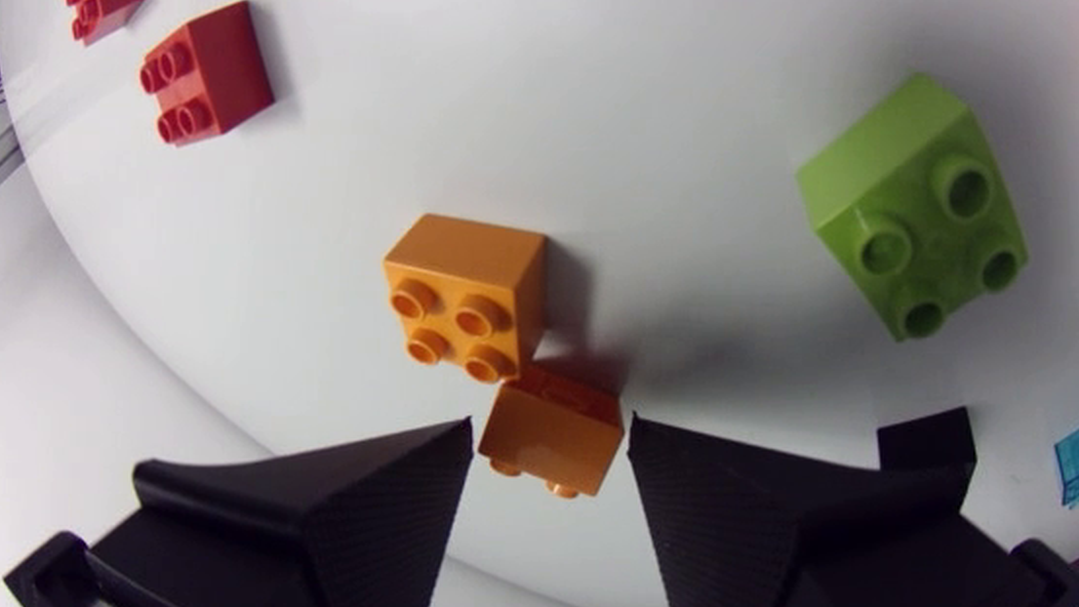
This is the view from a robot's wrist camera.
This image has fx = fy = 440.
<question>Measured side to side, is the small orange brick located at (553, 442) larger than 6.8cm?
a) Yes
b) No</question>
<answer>b)</answer>
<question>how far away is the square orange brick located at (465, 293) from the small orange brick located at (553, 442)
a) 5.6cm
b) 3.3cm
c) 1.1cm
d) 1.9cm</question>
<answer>a)</answer>
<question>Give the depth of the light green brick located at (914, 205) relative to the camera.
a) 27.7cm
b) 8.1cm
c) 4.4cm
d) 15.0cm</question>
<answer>c)</answer>
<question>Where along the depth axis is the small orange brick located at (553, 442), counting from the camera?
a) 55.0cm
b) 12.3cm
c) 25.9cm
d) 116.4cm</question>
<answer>b)</answer>
